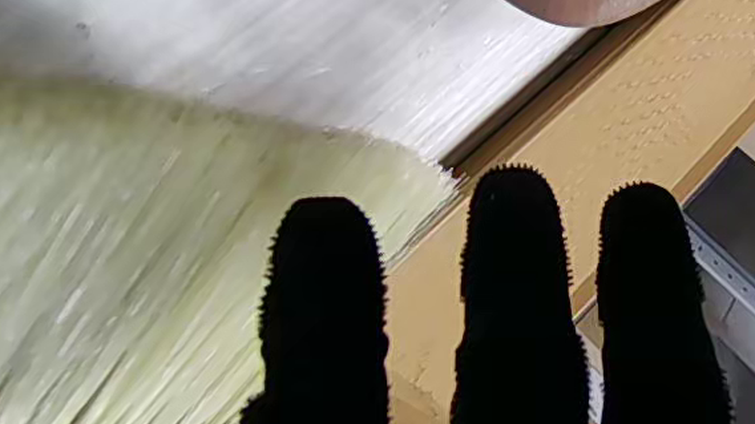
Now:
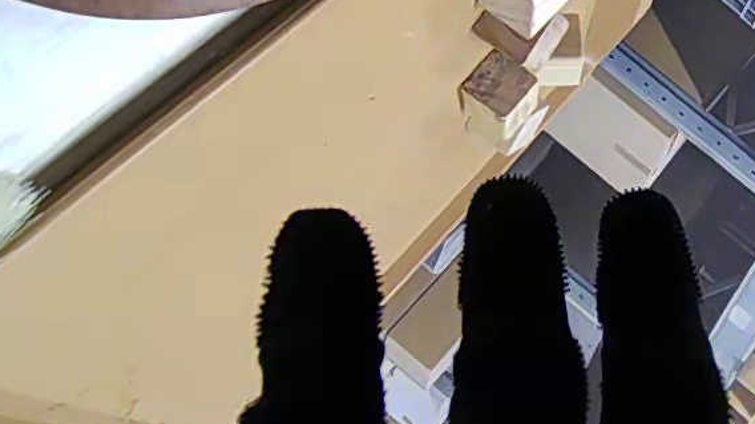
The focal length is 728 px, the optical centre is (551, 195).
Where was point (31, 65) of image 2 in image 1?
[469, 64]
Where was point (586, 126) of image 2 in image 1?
out of view
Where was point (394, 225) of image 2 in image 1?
hidden
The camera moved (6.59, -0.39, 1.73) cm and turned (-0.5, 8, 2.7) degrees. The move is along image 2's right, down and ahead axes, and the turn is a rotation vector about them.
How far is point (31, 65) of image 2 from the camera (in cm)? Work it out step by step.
In image 1: (469, 64)
Lens distortion: small
With the camera's turn undone = (469, 64) rotated by (0.5, -8, -2.7) degrees = (357, 60)
Shift in x = 357 - 31 = 326 px
Pixels from centre = 357 - 551 = -194 px
Depth = (focal length * move right - pixels from centre * move ahead) / shift = (728 * 6.59 - (-194) * 1.73) / 326 = (4797.52 - (-335.62)) / 326 = 5133.14 / 326 = 15.7 cm
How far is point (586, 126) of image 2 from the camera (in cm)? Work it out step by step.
In image 1: out of view, so can't triangulate
Estimated depth ~ 67.6 cm
